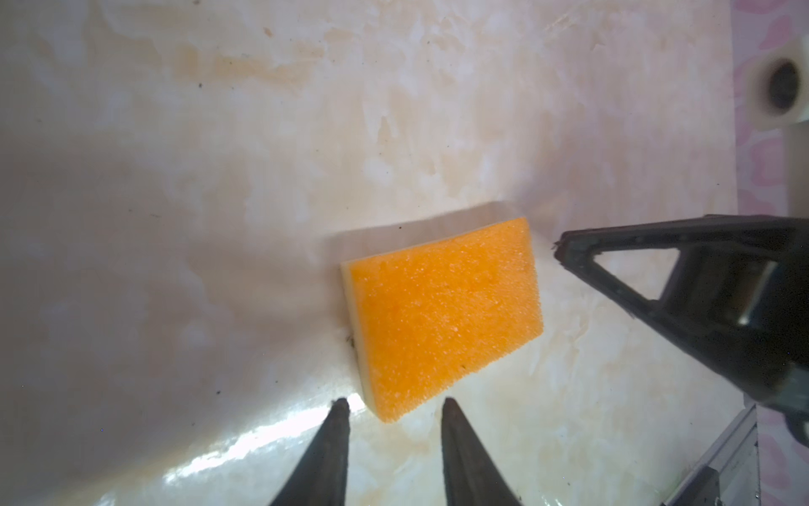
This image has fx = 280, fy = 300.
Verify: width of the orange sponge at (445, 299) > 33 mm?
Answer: Yes
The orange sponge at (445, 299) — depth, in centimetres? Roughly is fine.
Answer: 14
